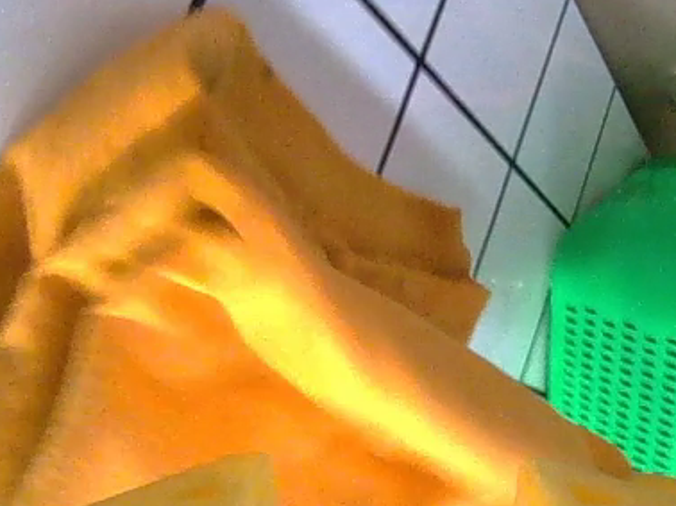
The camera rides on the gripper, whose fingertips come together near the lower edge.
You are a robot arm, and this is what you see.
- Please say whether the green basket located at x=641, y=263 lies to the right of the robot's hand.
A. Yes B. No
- A
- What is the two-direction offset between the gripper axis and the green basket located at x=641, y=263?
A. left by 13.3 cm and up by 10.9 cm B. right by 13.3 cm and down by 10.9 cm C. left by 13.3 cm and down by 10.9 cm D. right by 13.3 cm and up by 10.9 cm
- B
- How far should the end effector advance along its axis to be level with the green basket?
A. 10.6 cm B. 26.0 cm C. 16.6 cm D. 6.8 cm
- B
